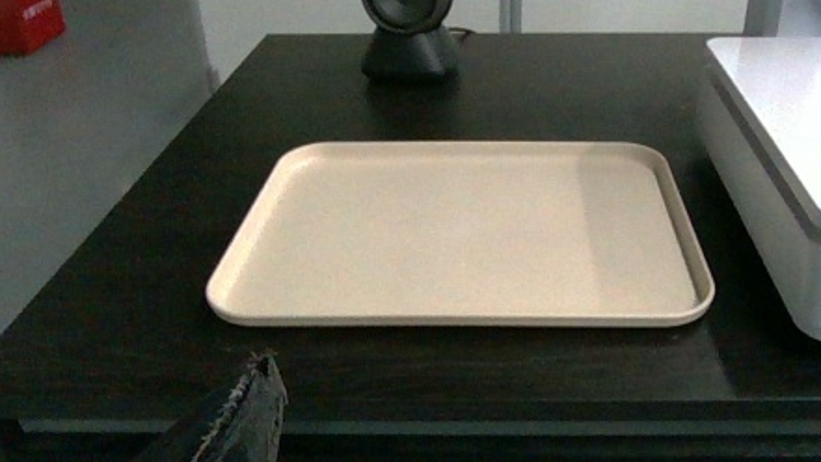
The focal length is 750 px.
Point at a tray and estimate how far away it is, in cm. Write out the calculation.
Pixel: (514, 235)
Opposite edges: (237, 233), (693, 233)
Span in pixels = 693 - 237 = 456 px
Actual span: about 30.1 cm
Distance from the camera = focal length * actual span / span in pixels = 750 * 30.1 / 456 = 49.5 cm
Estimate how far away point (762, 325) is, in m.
0.428
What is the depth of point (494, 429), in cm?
39.5
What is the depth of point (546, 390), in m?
0.388
